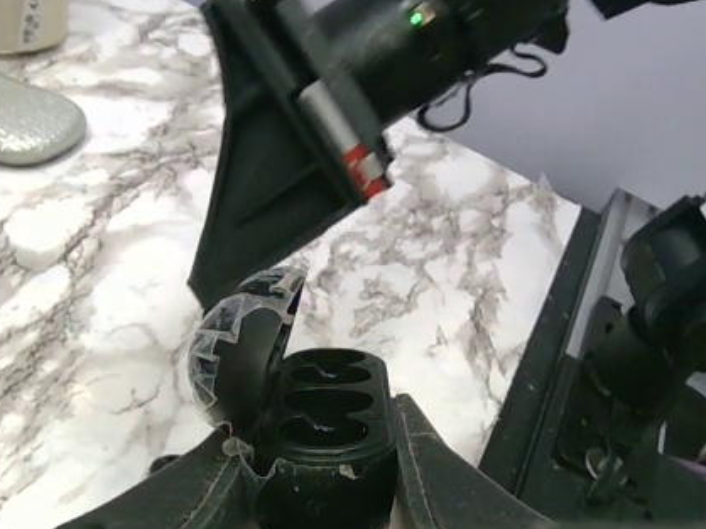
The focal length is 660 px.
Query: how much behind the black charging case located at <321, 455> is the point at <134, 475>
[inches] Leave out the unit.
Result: 9.6
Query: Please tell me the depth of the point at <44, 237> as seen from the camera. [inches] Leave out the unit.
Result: 17.7
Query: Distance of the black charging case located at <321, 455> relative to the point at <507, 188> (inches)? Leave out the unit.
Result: 24.2
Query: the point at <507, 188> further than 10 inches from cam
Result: yes
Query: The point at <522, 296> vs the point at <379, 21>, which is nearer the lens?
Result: point at <379, 21>
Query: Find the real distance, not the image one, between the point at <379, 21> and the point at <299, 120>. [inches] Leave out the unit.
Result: 2.0
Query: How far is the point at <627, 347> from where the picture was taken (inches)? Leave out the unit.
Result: 18.1
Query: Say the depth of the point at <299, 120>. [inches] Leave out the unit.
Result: 10.4
